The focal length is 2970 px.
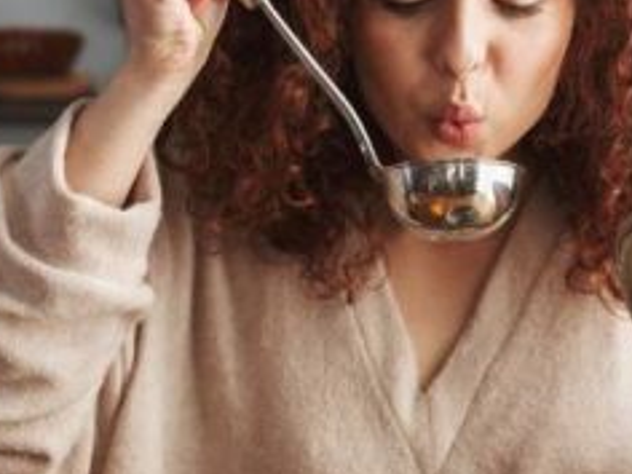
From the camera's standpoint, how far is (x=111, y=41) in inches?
166

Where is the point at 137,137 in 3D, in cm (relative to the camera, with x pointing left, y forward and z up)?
(11, 188, 6)

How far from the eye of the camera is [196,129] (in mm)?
2112

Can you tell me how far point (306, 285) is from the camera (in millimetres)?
2096

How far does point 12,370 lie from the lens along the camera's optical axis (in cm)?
188

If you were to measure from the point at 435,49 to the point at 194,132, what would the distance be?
0.23 meters

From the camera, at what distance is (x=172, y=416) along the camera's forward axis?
6.93ft

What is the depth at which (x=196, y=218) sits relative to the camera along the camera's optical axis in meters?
2.13

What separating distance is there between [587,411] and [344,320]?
0.59 ft

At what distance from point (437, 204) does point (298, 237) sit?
20 cm

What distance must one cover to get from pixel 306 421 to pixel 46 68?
2.00 metres

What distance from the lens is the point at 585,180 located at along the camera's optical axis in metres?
2.10

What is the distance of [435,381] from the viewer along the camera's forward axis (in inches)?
81.8

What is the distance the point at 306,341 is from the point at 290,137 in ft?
0.48

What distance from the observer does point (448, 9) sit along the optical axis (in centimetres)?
197

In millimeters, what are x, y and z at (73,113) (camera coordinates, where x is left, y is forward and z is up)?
(156, 1911, 79)

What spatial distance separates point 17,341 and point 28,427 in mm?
96

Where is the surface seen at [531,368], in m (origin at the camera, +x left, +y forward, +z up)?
(-0.15, 2.08, -0.09)
